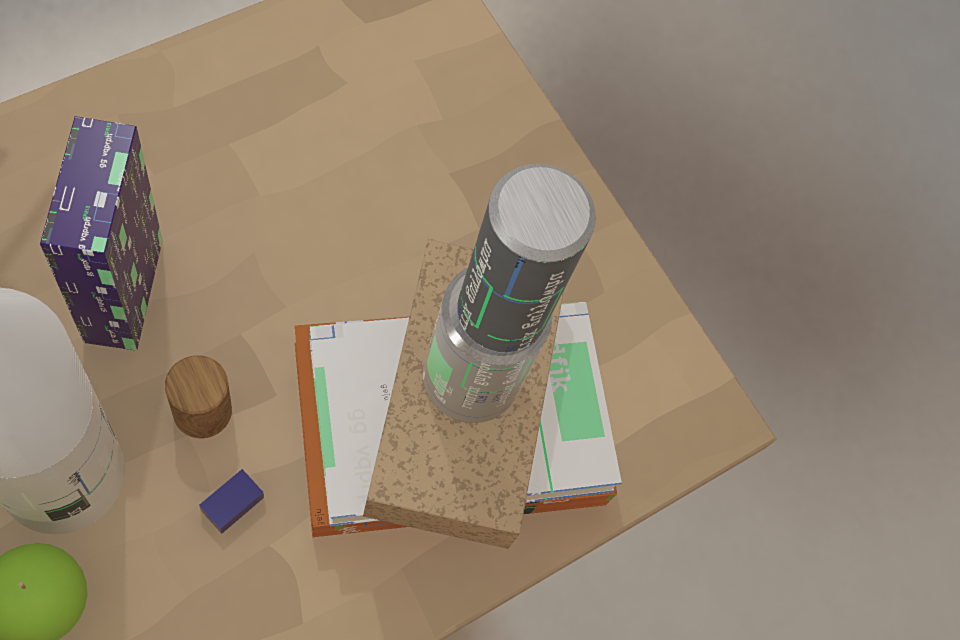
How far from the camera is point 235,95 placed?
3.310 ft

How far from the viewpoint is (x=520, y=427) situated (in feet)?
2.695

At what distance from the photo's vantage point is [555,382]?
890mm

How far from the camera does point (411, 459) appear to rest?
0.803m

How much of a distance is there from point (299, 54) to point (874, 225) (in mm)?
1151

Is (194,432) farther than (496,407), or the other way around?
(194,432)

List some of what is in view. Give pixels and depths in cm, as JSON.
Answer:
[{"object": "cylinder", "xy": [199, 396], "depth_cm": 84.6}, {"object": "block", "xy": [231, 501], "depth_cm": 86.7}]

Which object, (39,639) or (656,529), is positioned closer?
(39,639)

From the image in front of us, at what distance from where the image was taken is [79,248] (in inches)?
29.78

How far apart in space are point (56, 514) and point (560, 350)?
366mm

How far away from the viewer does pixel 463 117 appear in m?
1.031

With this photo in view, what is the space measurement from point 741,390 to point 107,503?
48.7 centimetres

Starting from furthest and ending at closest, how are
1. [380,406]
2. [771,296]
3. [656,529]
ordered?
[771,296]
[656,529]
[380,406]

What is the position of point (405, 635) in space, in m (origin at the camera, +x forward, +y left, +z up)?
(0.866, 0.053, -0.223)

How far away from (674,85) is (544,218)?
4.629 ft

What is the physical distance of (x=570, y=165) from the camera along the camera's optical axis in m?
1.028

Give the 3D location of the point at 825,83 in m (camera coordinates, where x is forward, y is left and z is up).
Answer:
(1.980, -0.558, 0.382)

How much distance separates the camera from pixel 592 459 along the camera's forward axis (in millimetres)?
872
